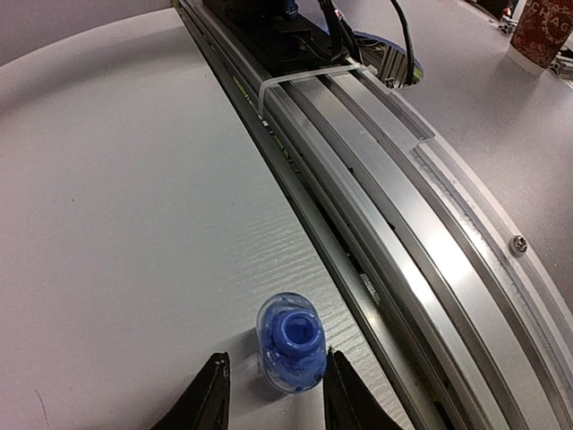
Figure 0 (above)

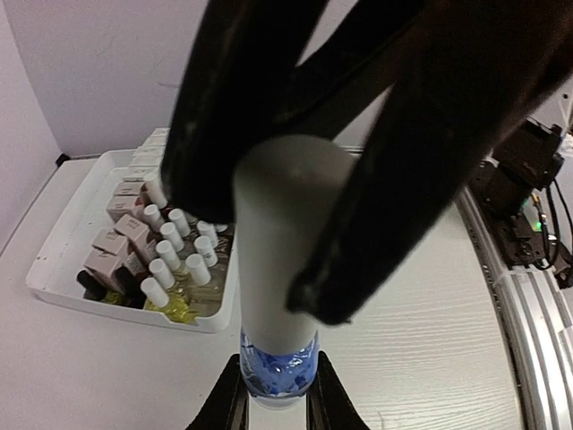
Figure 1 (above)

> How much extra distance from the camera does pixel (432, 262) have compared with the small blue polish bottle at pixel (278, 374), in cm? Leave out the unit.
26.2
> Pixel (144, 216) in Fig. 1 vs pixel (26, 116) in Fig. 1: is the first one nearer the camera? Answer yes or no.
Yes.
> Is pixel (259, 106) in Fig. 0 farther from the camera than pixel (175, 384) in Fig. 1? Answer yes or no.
No.
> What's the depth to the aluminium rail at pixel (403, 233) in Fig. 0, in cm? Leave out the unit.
13.7
